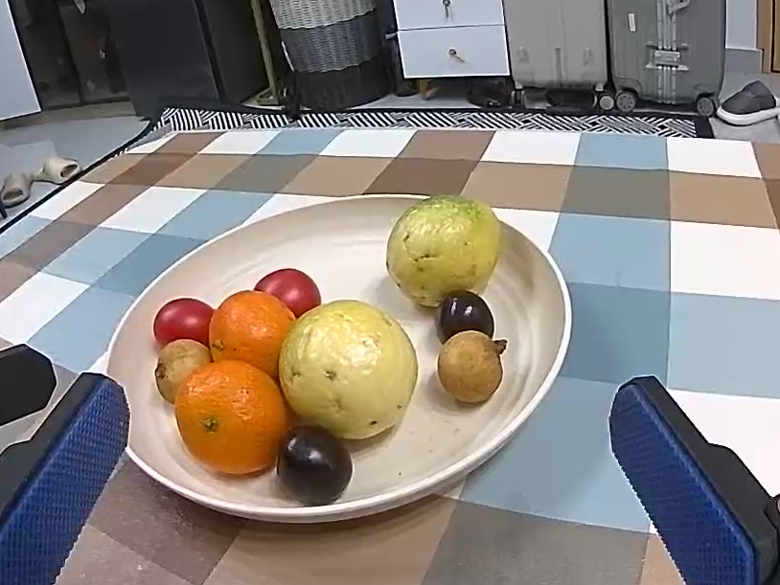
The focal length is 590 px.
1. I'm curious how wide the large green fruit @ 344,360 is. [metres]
0.051 metres.
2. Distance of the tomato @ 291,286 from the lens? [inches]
10.8 inches.
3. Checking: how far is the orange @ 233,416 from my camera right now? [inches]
8.2 inches.
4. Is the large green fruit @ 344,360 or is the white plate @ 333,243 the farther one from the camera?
The white plate.
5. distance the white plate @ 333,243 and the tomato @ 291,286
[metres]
0.084 metres.
